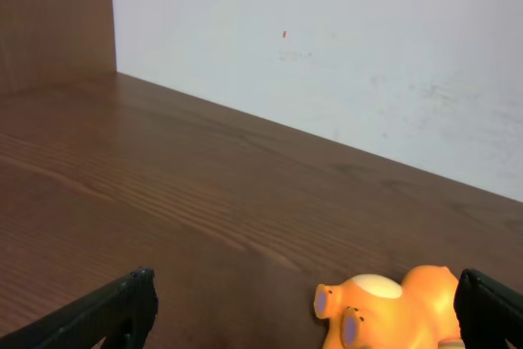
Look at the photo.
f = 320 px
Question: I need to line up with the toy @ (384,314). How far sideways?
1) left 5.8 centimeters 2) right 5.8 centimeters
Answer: 2)

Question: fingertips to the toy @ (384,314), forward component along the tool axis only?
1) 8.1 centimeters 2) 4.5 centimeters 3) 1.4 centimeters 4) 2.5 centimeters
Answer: 1)

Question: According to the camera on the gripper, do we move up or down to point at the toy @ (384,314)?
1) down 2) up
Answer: 1)

